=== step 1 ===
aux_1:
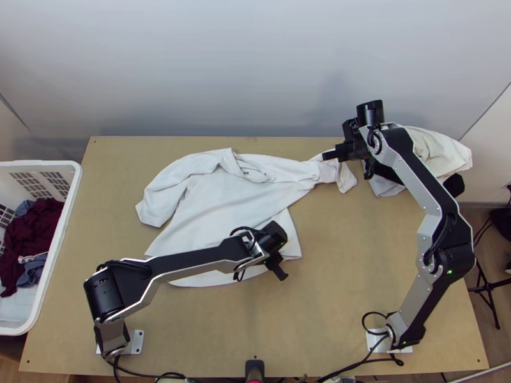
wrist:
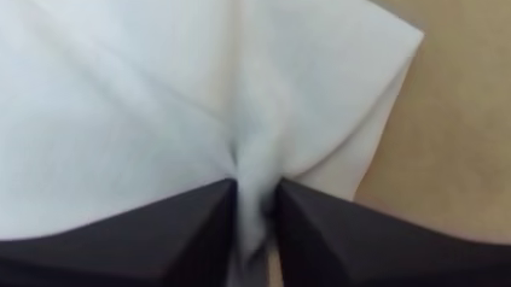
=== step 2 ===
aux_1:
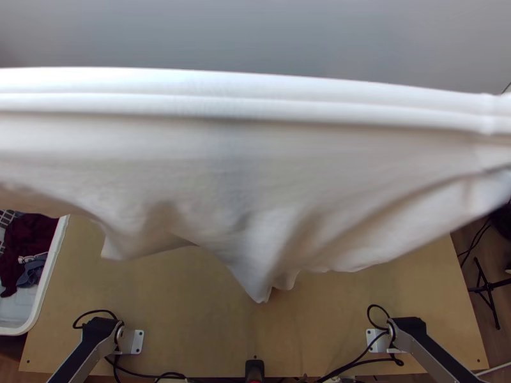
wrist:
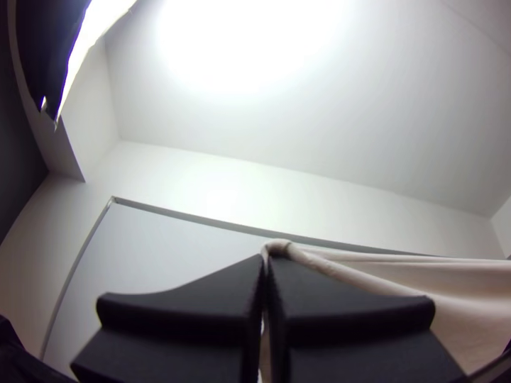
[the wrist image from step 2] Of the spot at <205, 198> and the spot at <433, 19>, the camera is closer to the spot at <433, 19>.
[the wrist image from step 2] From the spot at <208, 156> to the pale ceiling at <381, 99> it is 87.4 centimeters.
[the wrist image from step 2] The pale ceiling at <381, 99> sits 85.3 centimeters from the camera.
